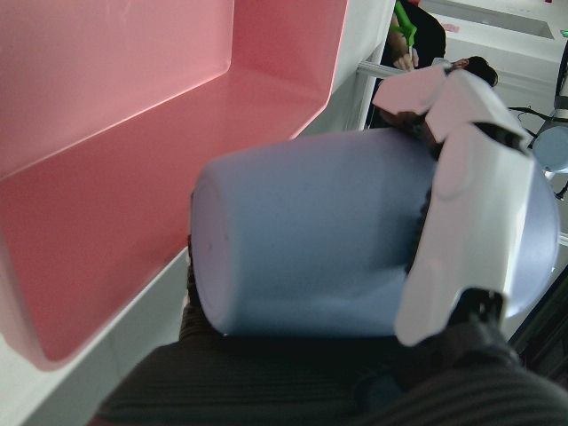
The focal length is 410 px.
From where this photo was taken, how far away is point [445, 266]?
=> 8.7 centimetres.
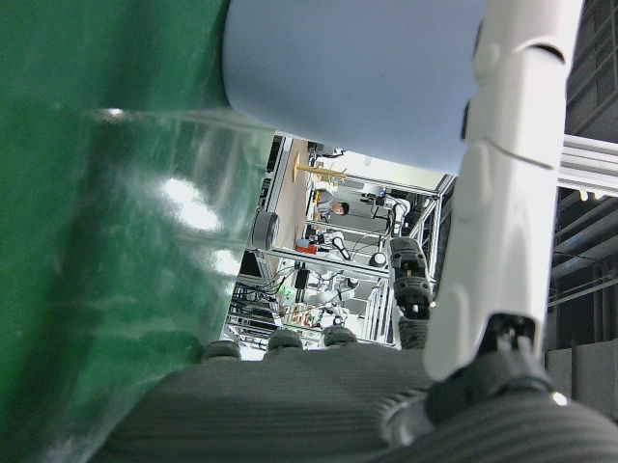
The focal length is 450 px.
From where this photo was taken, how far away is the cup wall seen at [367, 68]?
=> 17.2 centimetres.
